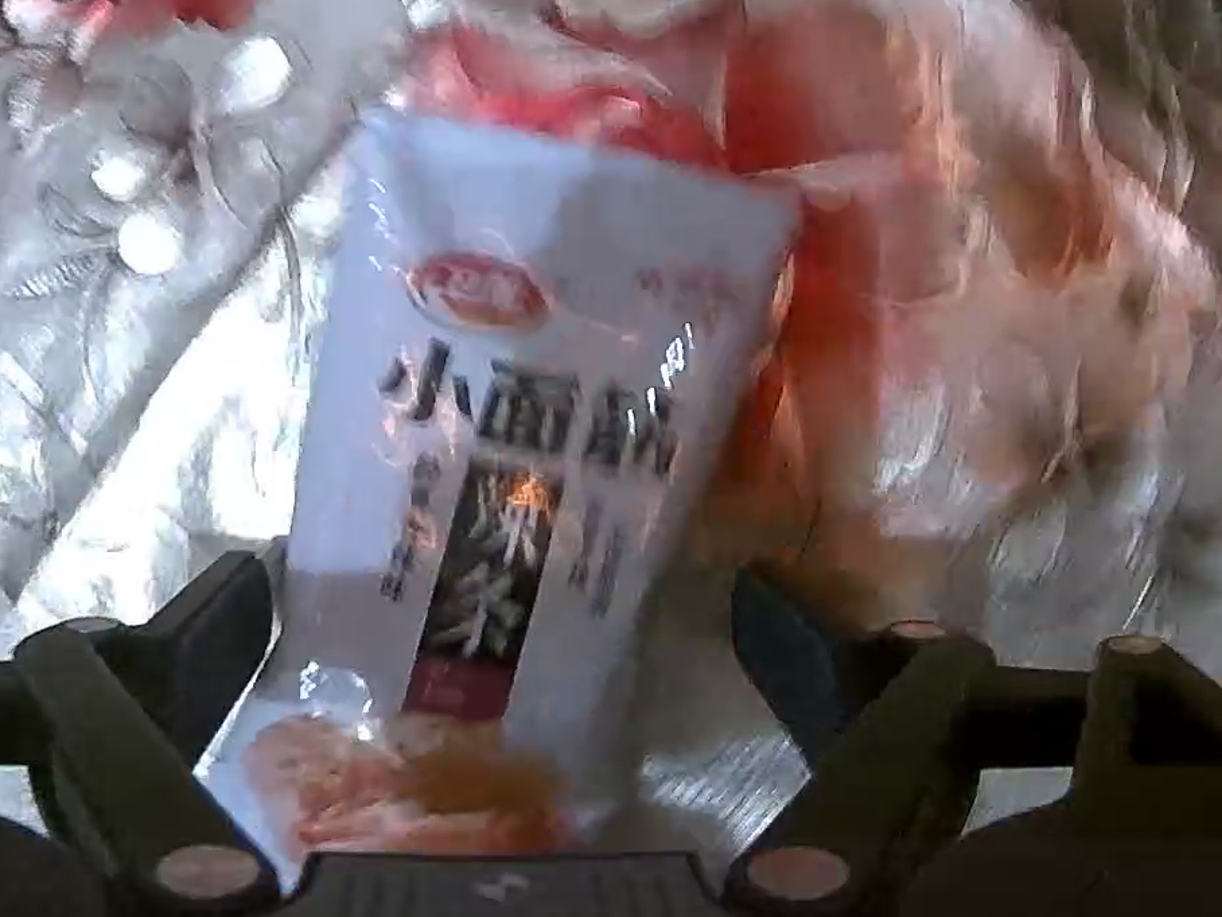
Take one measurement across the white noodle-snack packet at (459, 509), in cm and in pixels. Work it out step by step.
Real span ≈ 5.4 cm
Endpoints: (299, 472), (668, 559)
Span in the image = √((668 - 299)² + (559 - 472)²) = 379 px
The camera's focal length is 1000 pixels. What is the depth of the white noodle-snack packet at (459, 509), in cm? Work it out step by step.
Depth = focal length × real span / span in the image = 1000 × 5.4 / 379 = 14.2 cm
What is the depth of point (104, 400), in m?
0.173
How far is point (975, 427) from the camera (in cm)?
15.1
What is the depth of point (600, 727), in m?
0.137
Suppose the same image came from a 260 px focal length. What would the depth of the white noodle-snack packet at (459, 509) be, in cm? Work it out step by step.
Depth = focal length × real span / span in the image = 260 × 5.4 / 379 = 3.7 cm
